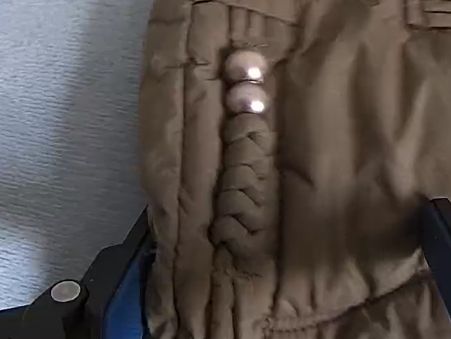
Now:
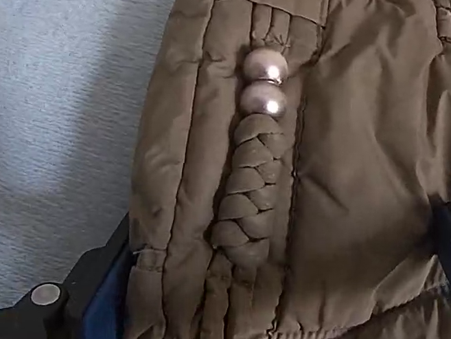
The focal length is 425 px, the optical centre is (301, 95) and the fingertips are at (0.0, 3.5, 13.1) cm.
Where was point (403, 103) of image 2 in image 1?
[376, 92]
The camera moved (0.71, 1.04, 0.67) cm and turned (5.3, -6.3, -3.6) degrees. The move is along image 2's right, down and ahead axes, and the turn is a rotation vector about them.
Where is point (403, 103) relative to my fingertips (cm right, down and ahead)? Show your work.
In image 1: (376, 92)
Lens distortion: small
Corrected for the turn = (376, 92) rotated by (-5.3, 6.3, 3.6) degrees = (425, 138)
Disparity in y = 138 - 103 = 35 px
Pixels from centre = 138 - 95 = 43 px
Depth = (focal length * move down - pixels from centre * move ahead) / disparity = (425 * 1.04 - 43 * 0.67) / 35 = (442 - 28.81) / 35 = 413.19 / 35 = 11.8 cm
Right of the camera = (x - centre x) * depth / focal length = (403 - 301) * 11.8 / 425 = 2.8 cm
Down from the camera = (y - centre y) * depth / focal length = (103 - 95) * 11.8 / 425 = 0.2 cm
From the fingertips = (right, down, depth) - fingertips = (2.8, 0.2, 11.8) - (0.0, 3.5, 13.1) = (2.8, -3.3, -1.3) cm
Between the fingers? no
